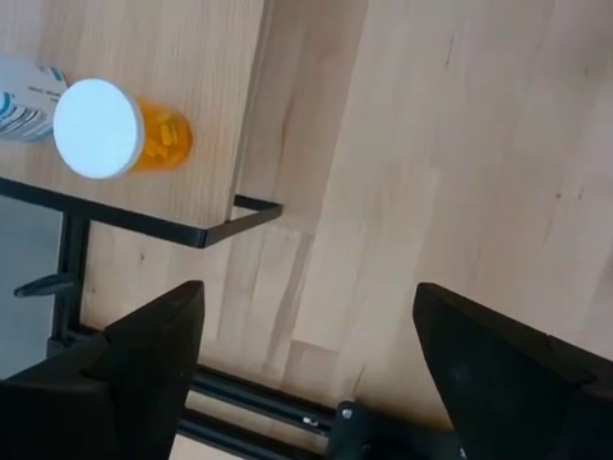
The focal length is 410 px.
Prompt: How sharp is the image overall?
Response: Slightly soft

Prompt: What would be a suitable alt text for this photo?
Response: A gripper's view of a white-capped orange bottle on a wooden platform with a black frame.

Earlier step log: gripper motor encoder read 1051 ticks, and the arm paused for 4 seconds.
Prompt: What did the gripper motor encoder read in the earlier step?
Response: 1051 ticks

Prompt: What's the distance from my viewpoint to the point at (385,307)?
Response: 15.6 inches.

Prompt: Need depth of the point at (439,61) from the camera.
Response: 14.3 inches.

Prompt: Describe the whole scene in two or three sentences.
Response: A raised light-wood platform with a black metal frame stands over a pale wooden surface. An orange translucent bottle with a white cap and another container with a blue and white label sit on the platform at the upper left. Two dark gripper fingers reach in from the bottom of the view.

Prompt: Between the point at (424,229) and the orange bottle @ (120,130), which is nearer the lens?
Response: The orange bottle @ (120,130).

